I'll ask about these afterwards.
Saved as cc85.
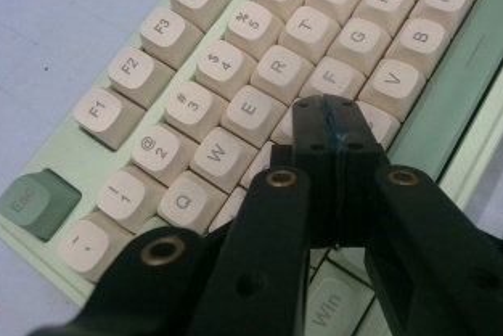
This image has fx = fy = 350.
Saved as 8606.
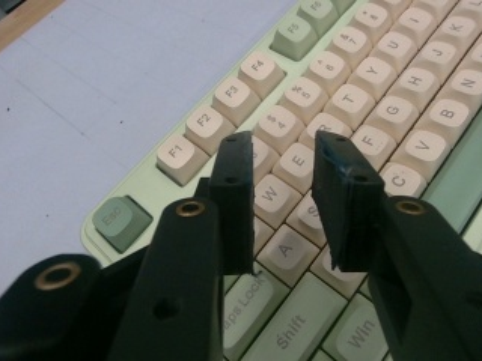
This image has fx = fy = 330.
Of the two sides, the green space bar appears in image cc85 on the right.
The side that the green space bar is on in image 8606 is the right.
